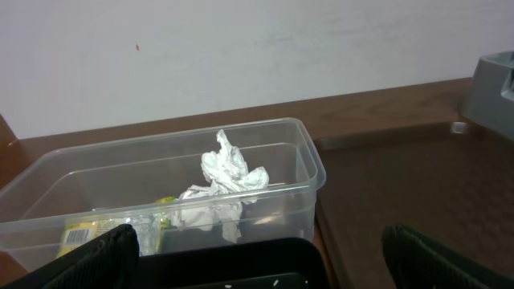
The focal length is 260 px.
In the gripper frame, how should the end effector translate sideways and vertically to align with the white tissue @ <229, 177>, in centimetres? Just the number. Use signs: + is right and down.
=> -3.3, 8.9
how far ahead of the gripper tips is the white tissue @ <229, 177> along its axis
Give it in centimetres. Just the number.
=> 17.5
